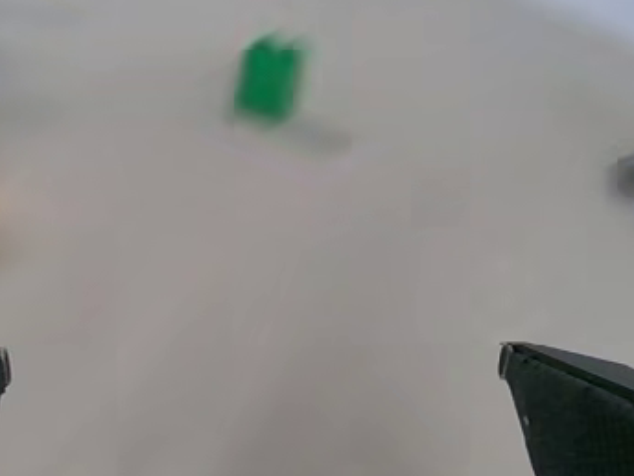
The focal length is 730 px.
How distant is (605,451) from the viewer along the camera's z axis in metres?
0.080

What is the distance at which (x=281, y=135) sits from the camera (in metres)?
0.448

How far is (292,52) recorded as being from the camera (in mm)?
450

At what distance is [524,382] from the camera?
10.0 centimetres
